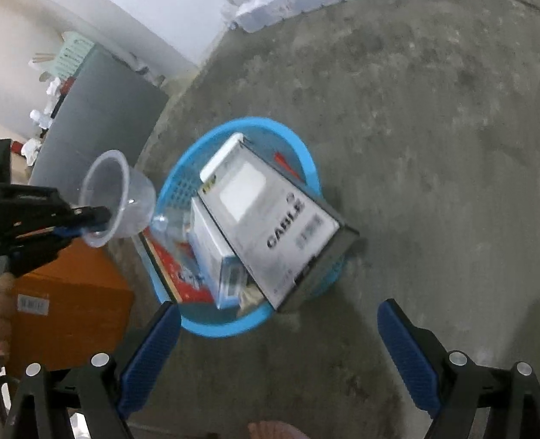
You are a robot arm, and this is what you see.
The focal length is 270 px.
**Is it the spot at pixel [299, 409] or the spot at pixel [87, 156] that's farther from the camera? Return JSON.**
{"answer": "spot at pixel [87, 156]"}

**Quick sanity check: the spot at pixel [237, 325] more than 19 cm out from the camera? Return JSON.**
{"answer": true}

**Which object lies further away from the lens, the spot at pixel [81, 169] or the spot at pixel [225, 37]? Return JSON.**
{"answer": "spot at pixel [225, 37]"}

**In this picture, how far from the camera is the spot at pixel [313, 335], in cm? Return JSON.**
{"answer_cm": 42.7}

